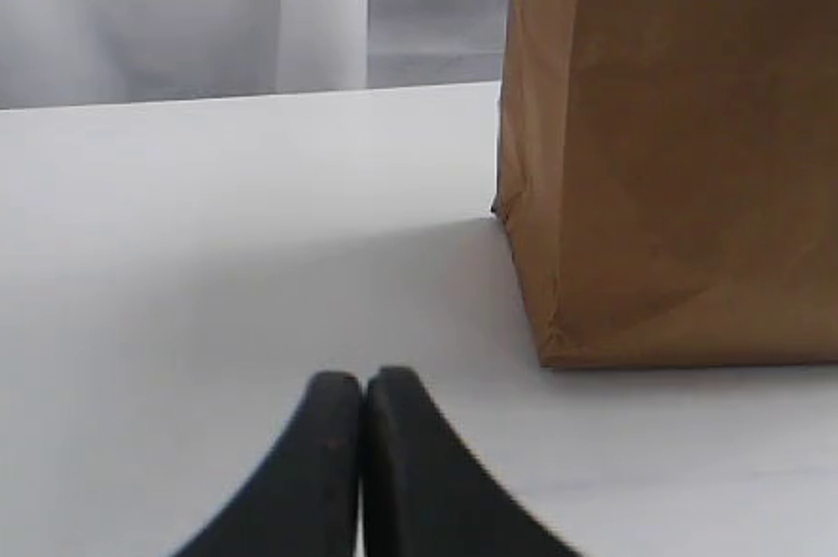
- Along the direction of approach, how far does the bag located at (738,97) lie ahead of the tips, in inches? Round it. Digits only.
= 9
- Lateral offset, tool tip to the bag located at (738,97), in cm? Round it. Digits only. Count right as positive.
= +13
